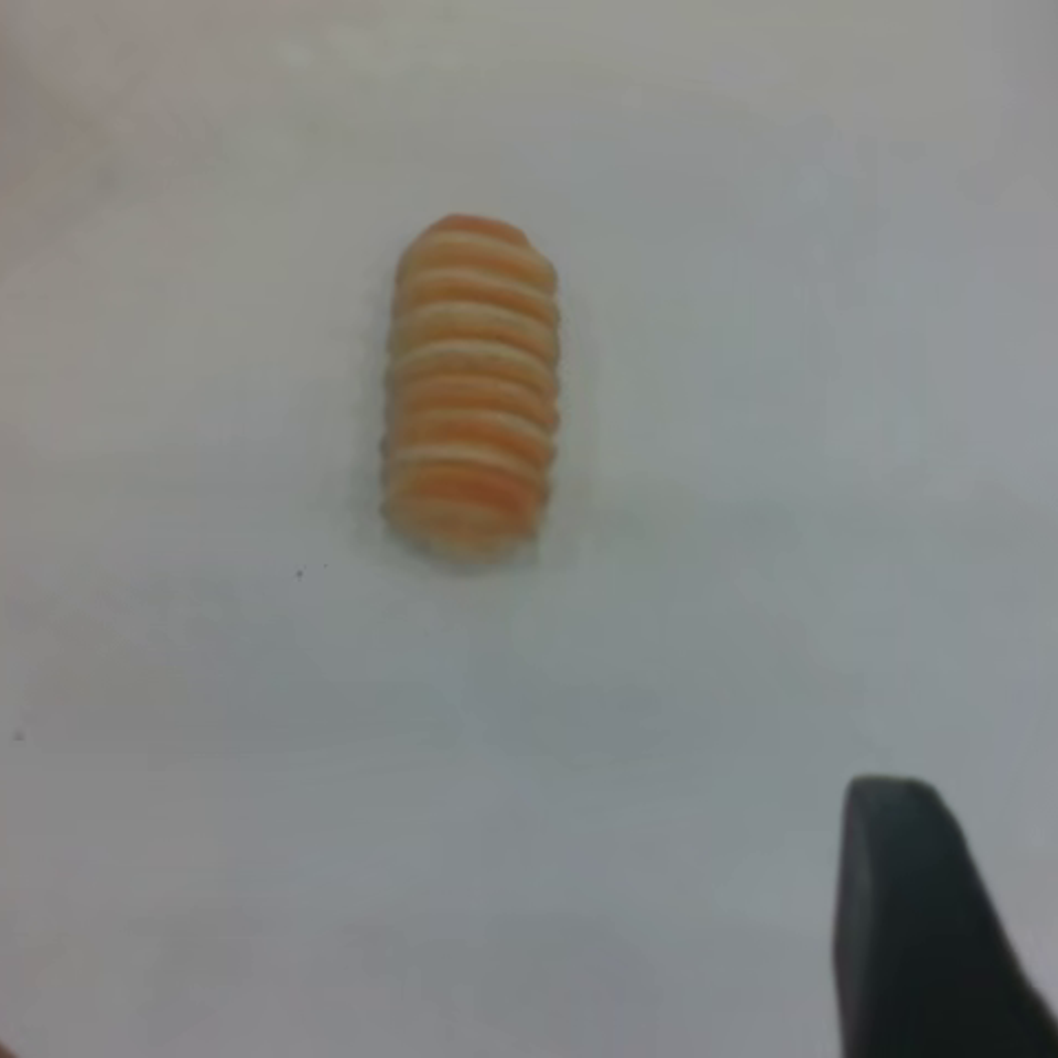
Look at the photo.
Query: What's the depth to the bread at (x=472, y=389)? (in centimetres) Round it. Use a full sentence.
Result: The camera is separated from the bread at (x=472, y=389) by 47 centimetres.
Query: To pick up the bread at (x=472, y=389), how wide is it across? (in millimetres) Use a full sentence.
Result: The bread at (x=472, y=389) is approximately 63 millimetres in width.
